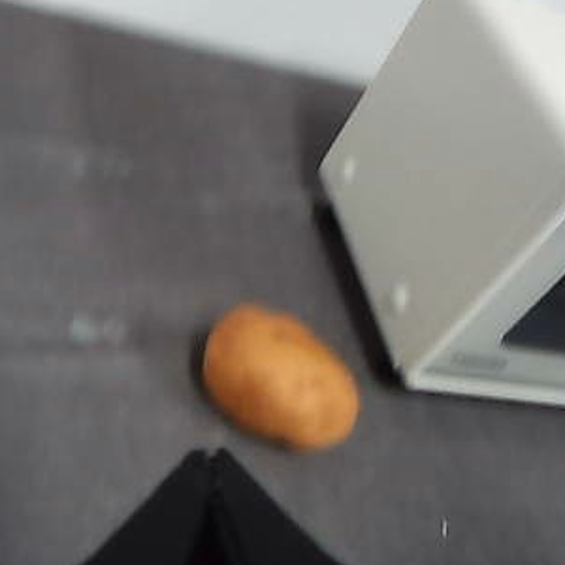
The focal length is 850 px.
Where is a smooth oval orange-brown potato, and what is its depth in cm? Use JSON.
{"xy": [283, 379], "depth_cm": 45.3}
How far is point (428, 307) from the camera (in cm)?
49.7
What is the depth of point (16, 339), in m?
0.459
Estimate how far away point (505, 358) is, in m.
0.516
